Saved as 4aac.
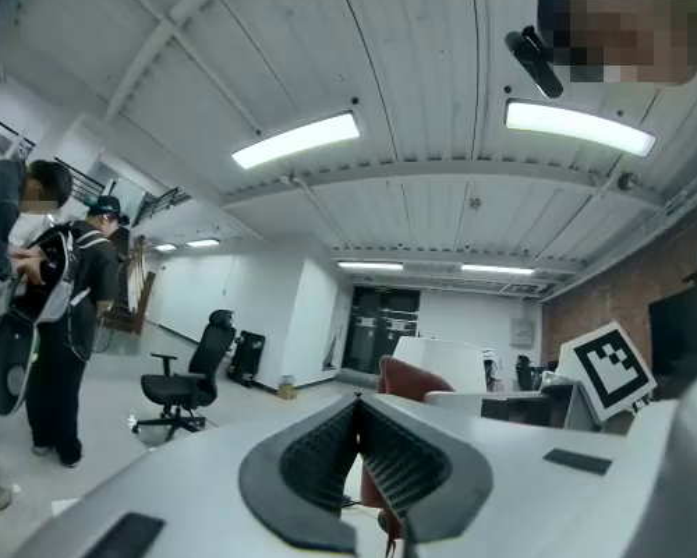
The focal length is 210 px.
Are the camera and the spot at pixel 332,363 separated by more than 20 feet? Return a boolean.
False
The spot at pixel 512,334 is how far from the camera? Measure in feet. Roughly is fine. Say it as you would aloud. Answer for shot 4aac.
Thirteen feet
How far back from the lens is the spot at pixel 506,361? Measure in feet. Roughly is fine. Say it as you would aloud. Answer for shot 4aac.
Thirteen feet
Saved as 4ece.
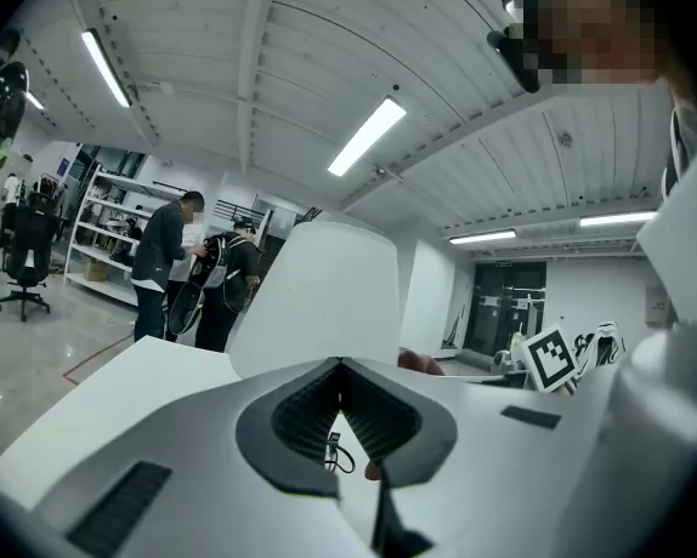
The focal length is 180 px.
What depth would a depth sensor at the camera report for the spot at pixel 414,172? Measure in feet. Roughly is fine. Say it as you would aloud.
Seven feet
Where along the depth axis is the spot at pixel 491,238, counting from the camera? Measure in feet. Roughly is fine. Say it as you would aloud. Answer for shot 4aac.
Nine feet
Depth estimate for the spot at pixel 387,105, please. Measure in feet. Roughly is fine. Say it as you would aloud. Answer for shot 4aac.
Five feet
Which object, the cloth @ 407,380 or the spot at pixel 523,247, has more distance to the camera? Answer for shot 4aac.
The spot at pixel 523,247
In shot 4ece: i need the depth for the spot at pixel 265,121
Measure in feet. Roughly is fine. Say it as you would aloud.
Six feet
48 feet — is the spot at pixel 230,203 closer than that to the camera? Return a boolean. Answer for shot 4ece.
True
